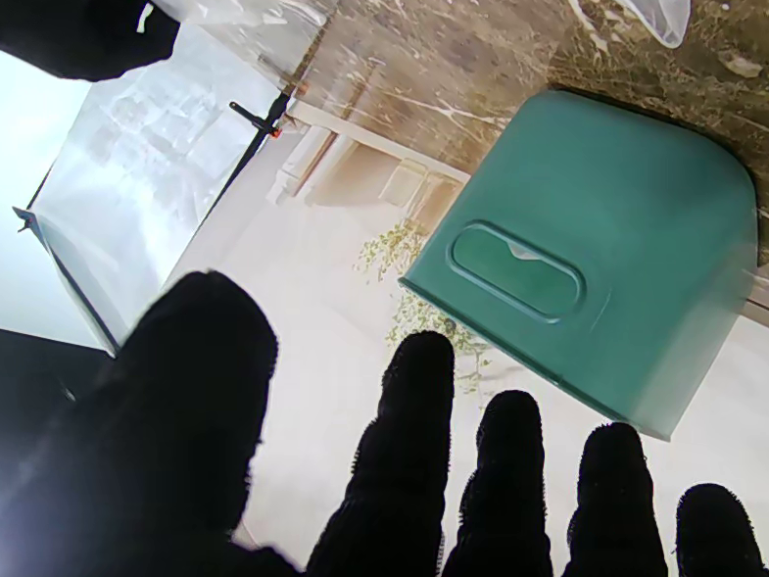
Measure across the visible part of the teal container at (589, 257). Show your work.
True size ~ 14.4 cm
Edges: (529, 368), (682, 128)
Size in pixels = sqrt((682 - 529)**2 + (368 - 128)**2) = 285 px
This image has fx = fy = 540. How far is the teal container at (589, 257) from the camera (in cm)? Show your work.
Distance = focal length * true size / size in pixels = 540 * 14.4 / 285 = 27.3 cm
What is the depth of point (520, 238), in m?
0.28
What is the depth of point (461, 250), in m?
0.29
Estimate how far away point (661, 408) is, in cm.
32.8
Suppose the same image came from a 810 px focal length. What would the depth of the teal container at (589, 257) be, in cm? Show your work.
Distance = focal length * true size / size in pixels = 810 * 14.4 / 285 = 40.9 cm
